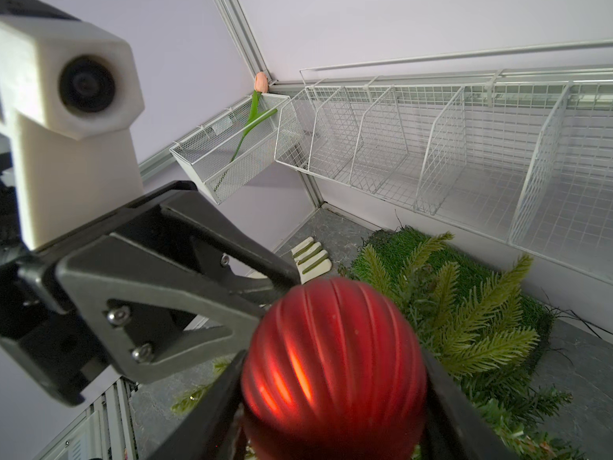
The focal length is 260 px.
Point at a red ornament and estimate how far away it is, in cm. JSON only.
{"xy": [333, 377], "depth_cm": 6.3}
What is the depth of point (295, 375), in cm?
6.4
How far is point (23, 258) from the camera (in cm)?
10.8
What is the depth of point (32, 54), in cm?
8.0
